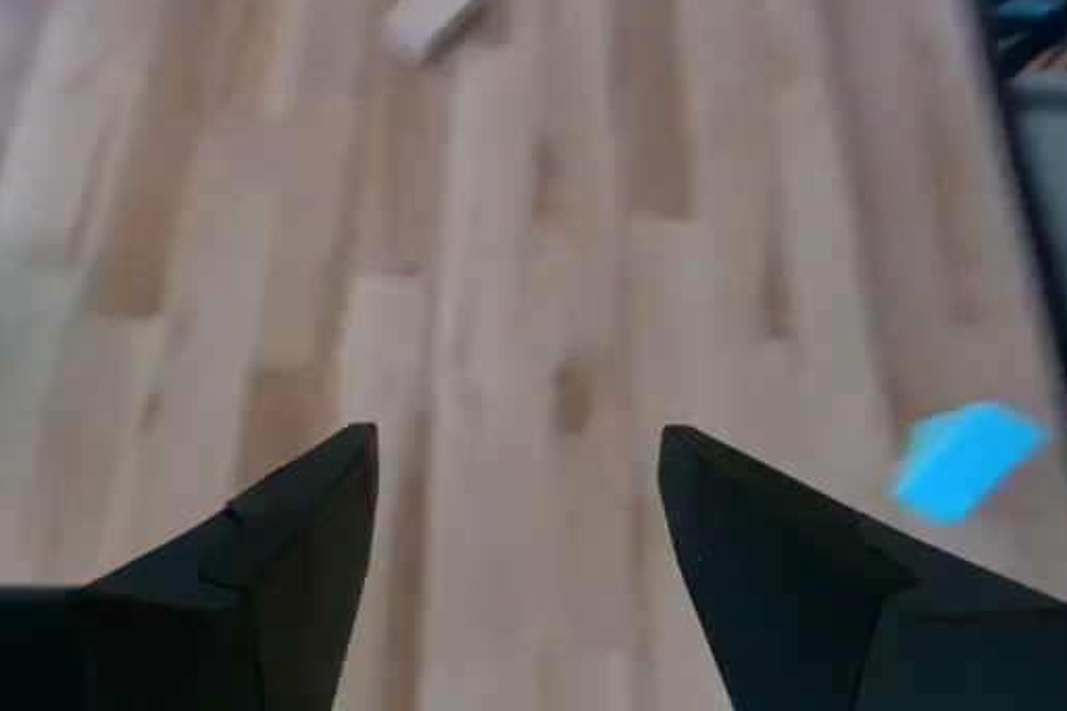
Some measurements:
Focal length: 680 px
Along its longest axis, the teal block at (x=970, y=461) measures 63mm.
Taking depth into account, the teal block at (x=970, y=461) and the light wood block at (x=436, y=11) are 342mm apart.
